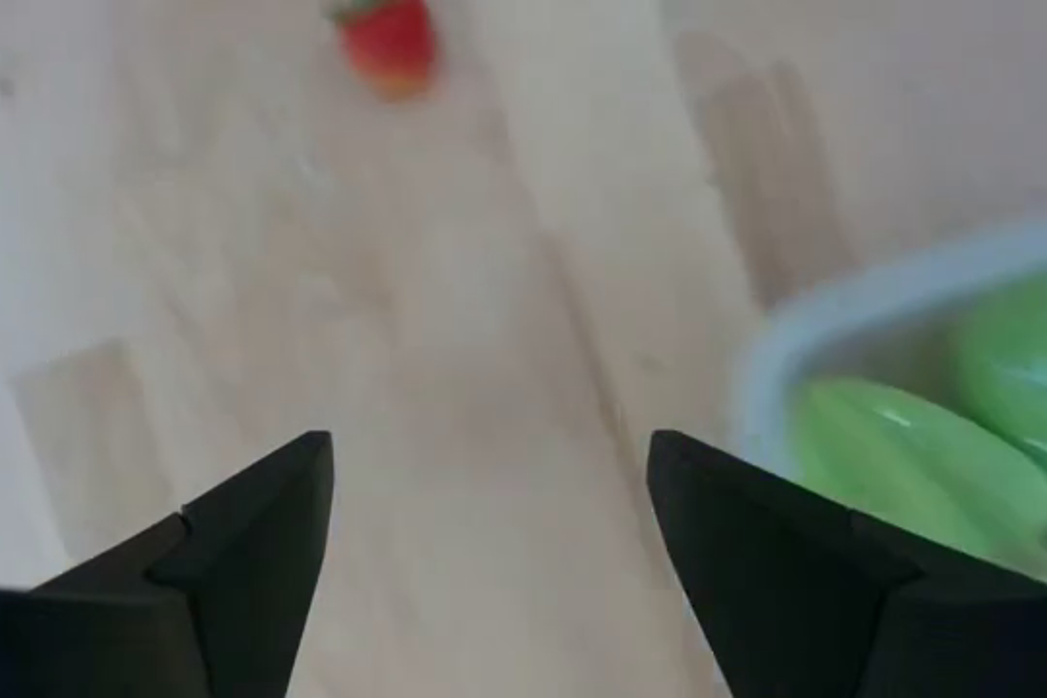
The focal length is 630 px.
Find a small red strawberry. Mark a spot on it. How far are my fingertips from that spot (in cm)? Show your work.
Where the fingertips would meet: pixel (497, 464), depth ~ 11.0 cm
Small red strawberry: pixel (388, 41), depth ~ 16.9 cm
Ahead = object depth - fingertip depth = 16.9 - 11.0 = 5.9 cm
Right of the fingertips ~ -2.4 cm
Down from the fingertips ~ -10.4 cm
Distance = sqrt(ahead**2 + right**2 + down**2) = sqrt(5.9**2 + (-2.4)**2 + (-10.4)**2) = 12.2 cm
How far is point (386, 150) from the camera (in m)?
0.187
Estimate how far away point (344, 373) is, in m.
0.194
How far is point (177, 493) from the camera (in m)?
0.210
